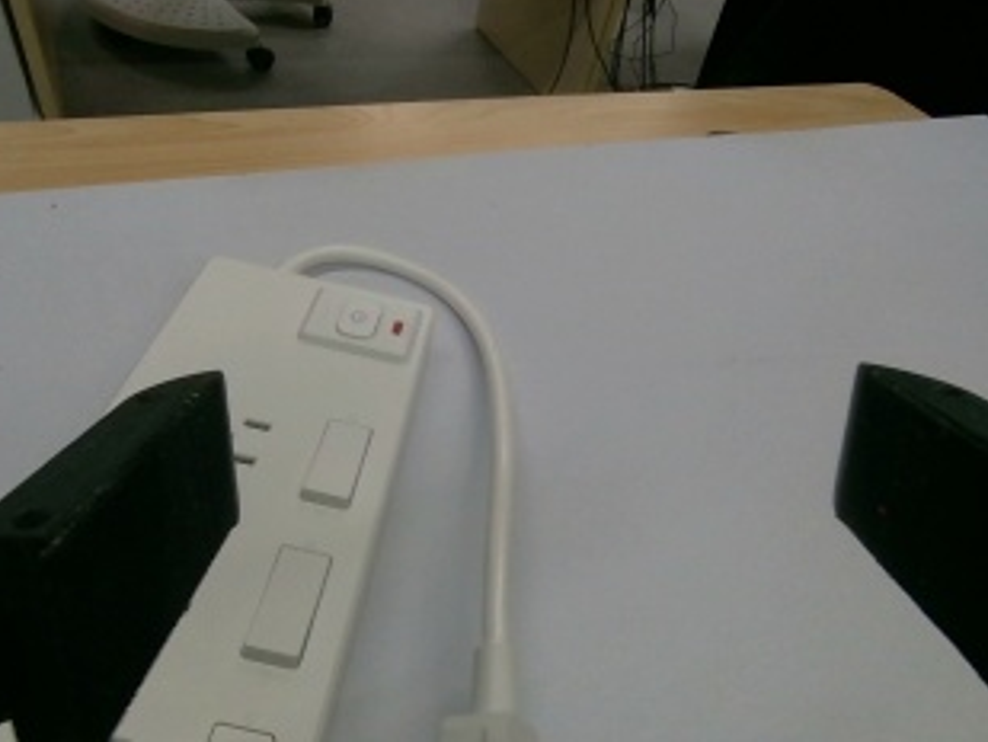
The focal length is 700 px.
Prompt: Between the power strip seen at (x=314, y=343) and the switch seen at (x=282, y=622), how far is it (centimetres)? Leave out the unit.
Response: 9.6

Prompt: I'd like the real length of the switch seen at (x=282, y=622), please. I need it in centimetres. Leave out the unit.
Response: 2.9

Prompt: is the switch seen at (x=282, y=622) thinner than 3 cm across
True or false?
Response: True.

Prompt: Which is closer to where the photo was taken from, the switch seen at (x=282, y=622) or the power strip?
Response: switch

